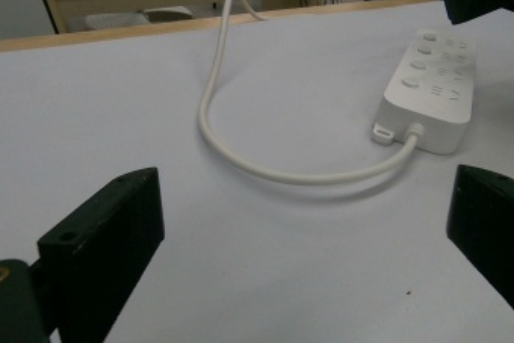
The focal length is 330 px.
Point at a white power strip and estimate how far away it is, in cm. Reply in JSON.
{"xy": [430, 88], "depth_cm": 27.6}
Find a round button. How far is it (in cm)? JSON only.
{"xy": [410, 82], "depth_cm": 27.8}
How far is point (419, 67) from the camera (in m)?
0.304
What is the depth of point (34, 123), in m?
0.261
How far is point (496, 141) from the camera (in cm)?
27.7
